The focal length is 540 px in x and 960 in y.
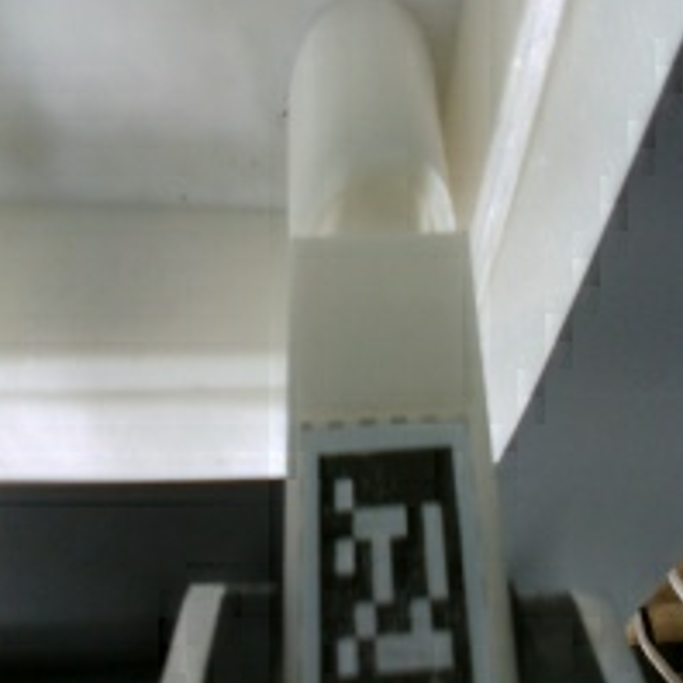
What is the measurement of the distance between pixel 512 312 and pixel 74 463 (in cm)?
10.2

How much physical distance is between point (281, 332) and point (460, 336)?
0.056m

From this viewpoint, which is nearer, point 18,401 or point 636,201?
point 18,401

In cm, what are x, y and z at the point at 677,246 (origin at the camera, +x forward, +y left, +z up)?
(16.0, -10.0, 1.6)

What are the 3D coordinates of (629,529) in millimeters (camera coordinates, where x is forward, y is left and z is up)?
(250, -133, -49)

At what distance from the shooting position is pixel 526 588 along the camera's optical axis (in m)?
0.270

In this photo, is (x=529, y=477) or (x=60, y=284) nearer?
(x=60, y=284)

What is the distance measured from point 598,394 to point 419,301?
145mm

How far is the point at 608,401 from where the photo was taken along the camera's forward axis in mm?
196

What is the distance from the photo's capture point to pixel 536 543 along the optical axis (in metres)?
0.247

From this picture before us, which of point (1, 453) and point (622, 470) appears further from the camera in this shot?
point (622, 470)

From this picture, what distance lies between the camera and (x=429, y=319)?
75 mm

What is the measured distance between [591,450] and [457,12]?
0.139 metres

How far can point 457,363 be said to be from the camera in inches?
2.88

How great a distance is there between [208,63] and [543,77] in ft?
0.218

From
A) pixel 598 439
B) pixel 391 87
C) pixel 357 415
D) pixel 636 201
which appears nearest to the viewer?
pixel 357 415

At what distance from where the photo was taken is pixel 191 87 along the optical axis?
0.117m

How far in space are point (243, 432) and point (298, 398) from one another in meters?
0.063

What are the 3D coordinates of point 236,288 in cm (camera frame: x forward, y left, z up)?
(12.4, 2.4, 0.7)

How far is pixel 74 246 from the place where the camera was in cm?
12.3

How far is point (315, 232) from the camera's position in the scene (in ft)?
0.316

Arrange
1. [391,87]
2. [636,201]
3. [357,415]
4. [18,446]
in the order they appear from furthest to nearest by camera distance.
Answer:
1. [636,201]
2. [18,446]
3. [391,87]
4. [357,415]

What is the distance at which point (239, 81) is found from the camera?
0.383 ft
